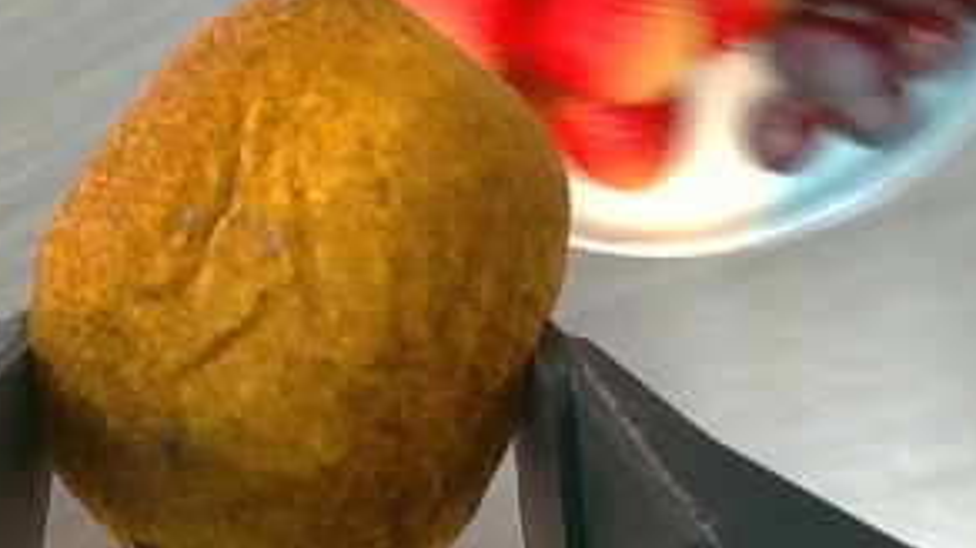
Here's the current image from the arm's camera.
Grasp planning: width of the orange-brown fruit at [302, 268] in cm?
about 5.2 cm

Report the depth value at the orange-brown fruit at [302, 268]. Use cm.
about 12.5 cm

